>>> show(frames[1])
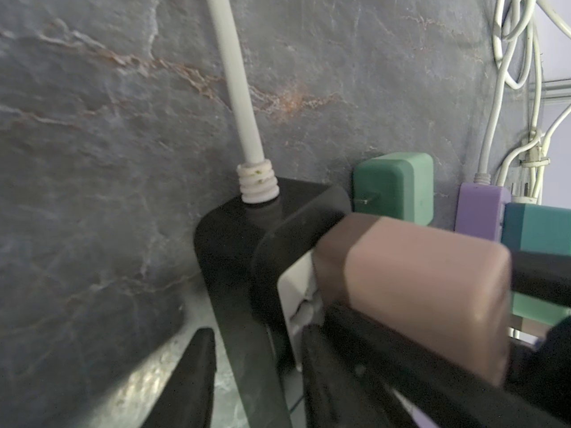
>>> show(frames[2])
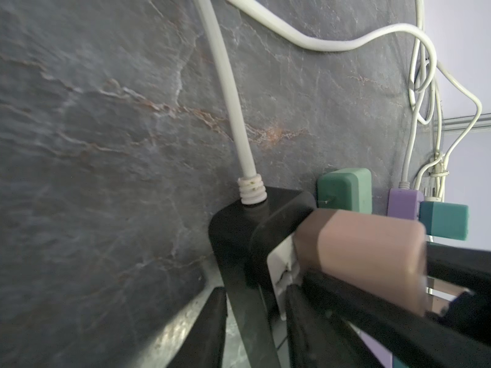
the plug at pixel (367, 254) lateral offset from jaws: 41 mm right
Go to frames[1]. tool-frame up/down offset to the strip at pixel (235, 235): 32 mm up
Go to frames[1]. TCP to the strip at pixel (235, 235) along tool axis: 12 mm
